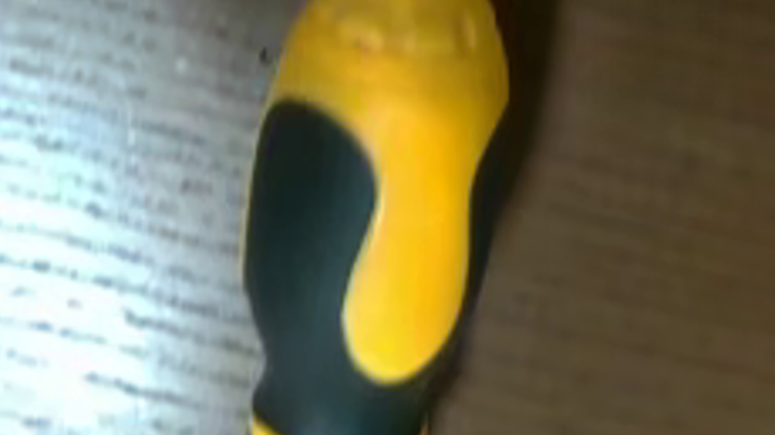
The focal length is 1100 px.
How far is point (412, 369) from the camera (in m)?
0.132
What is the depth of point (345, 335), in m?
0.128
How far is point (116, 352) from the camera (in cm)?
16.5
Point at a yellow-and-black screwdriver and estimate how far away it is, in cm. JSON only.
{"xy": [379, 183], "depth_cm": 12.0}
